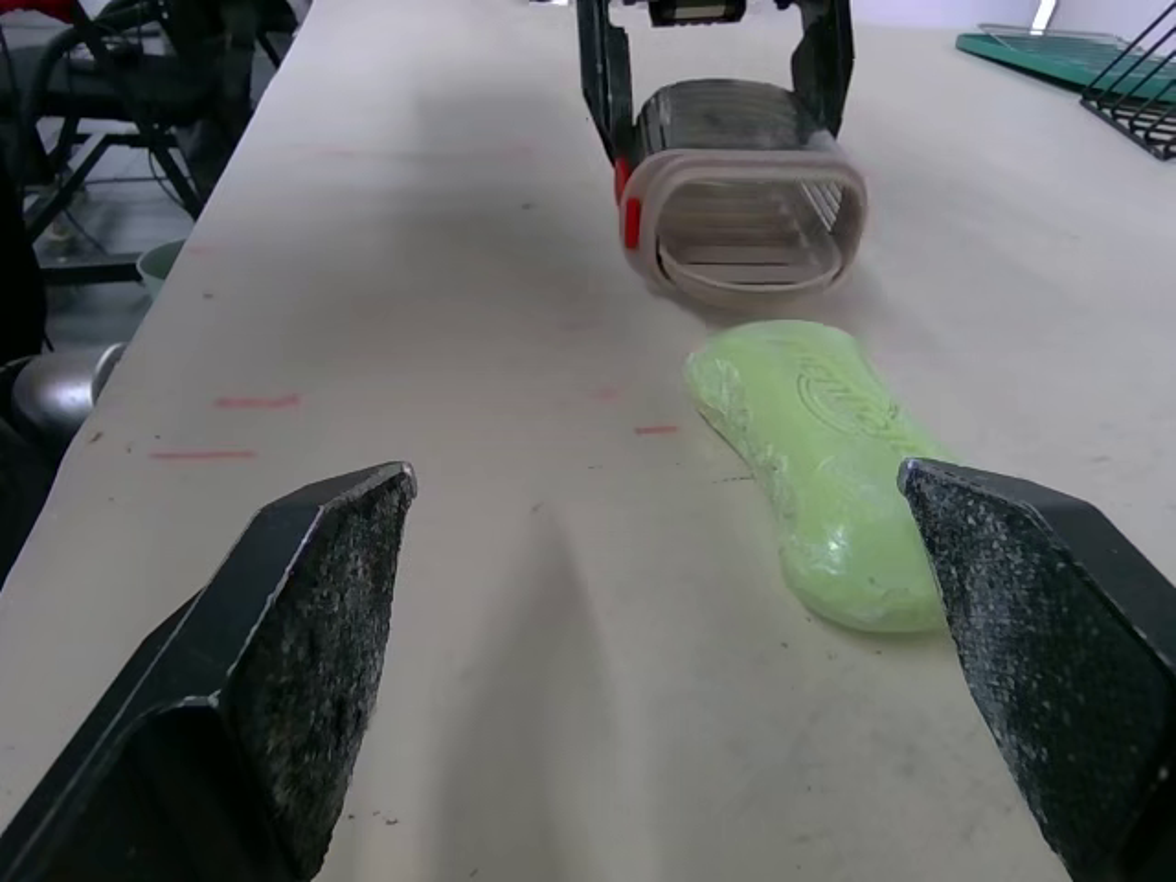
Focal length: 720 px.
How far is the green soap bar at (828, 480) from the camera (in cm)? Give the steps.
Actual span ≈ 3.7 cm
Endpoints: (774, 508), (925, 432)
Apparent span = √((925 - 774)² + (508 - 432)²) = 169 px
Distance = focal length × actual span / apparent span = 720 × 3.7 / 169 = 15.8 cm
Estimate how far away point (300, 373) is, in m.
0.186
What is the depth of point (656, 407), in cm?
18.6
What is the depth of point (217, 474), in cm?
15.4
